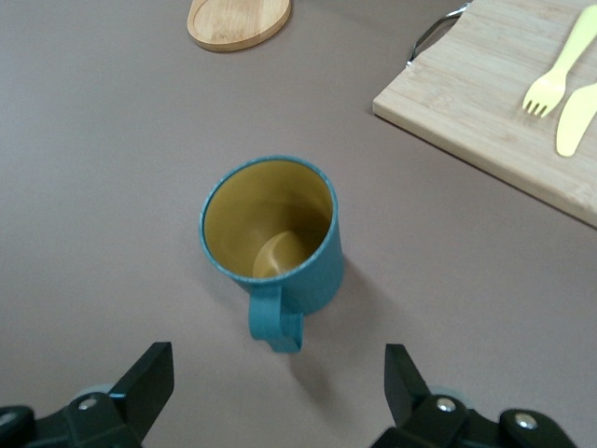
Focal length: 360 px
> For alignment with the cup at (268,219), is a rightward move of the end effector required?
no
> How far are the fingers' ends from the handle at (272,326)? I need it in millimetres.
35
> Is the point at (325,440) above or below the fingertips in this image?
below
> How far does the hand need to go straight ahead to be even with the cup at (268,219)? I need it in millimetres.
130
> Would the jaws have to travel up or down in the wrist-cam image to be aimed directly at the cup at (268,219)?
up
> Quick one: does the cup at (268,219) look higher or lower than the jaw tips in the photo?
higher
